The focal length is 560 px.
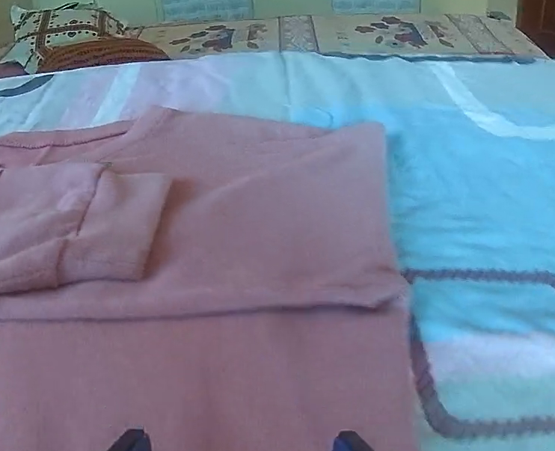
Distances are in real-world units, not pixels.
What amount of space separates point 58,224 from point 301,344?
0.177m

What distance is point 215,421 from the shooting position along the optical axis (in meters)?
0.215

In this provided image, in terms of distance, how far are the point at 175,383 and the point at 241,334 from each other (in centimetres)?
4.0

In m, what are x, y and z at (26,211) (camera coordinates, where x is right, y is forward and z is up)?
(-0.169, 0.353, 0.014)

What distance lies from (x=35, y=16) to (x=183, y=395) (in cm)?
179.1

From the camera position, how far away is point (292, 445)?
204 millimetres

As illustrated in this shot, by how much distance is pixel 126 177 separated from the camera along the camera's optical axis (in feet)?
1.213

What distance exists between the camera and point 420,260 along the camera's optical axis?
0.298 meters

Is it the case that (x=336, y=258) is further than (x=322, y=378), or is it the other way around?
(x=336, y=258)

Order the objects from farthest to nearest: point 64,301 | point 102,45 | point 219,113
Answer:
point 102,45 → point 219,113 → point 64,301

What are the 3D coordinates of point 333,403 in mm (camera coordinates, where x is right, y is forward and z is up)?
(24, 220, -72)

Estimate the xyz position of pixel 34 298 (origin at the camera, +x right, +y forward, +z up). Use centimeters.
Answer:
(-13.3, 28.4, -3.7)

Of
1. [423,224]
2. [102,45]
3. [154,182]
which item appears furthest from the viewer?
[102,45]

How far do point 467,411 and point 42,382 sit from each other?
7.51 inches

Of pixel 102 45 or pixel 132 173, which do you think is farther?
pixel 102 45

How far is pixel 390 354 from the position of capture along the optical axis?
240 millimetres

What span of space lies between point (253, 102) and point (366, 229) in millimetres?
214

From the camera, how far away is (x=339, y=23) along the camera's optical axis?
1.800m

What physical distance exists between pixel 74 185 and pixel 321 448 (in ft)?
0.841

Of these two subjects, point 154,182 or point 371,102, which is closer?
point 154,182

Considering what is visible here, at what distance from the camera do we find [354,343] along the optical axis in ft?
0.808

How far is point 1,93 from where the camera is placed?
0.578 metres

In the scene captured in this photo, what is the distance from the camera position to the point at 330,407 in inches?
8.61
